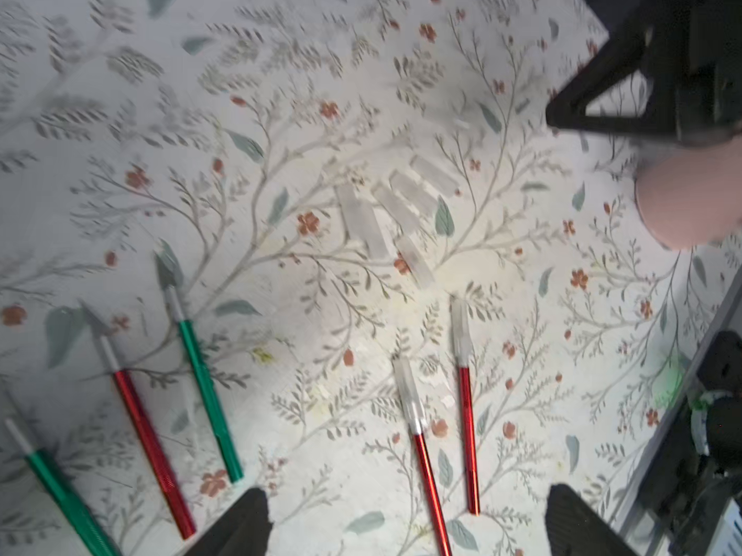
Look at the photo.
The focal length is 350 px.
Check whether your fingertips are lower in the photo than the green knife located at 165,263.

yep

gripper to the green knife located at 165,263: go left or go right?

left

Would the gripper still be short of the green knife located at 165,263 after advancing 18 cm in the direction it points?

nope

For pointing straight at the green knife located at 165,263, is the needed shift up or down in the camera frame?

up

